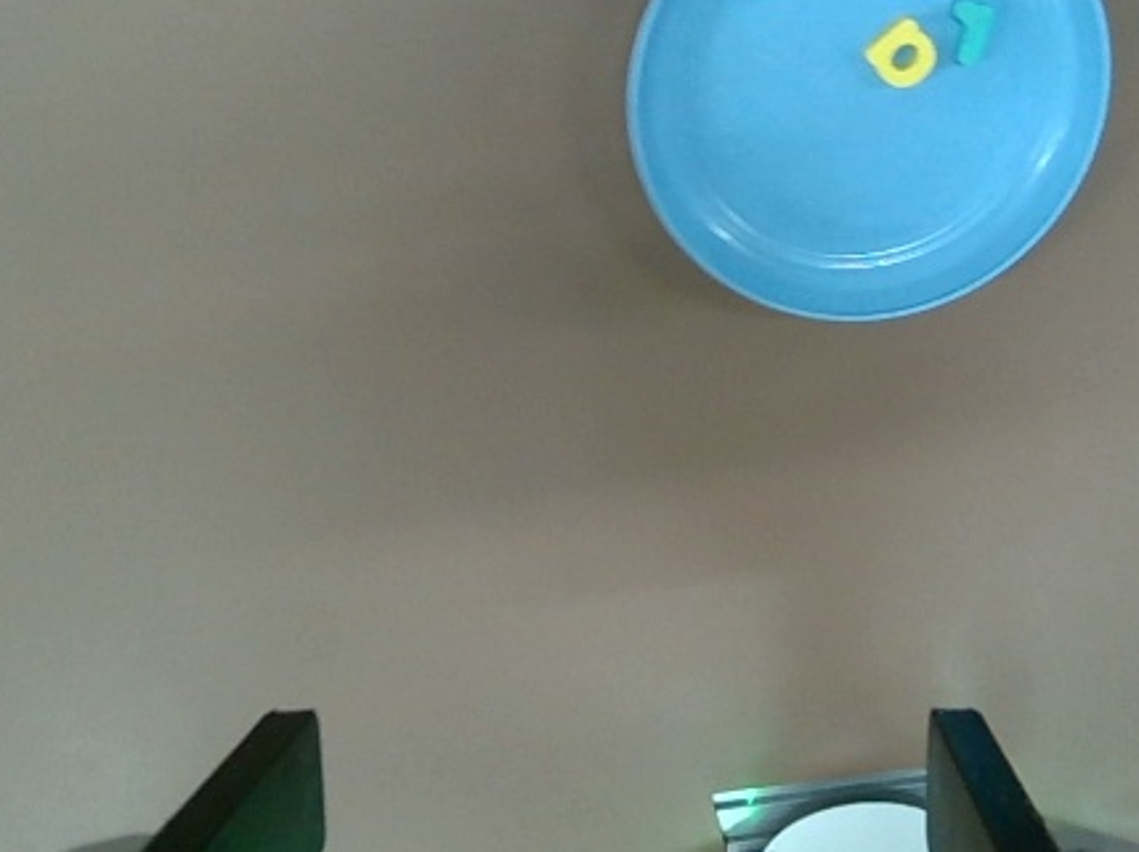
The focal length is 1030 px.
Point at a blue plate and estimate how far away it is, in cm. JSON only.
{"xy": [840, 179], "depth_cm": 45.5}
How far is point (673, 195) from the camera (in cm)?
44.6
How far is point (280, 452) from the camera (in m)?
0.529
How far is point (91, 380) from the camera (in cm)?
50.6
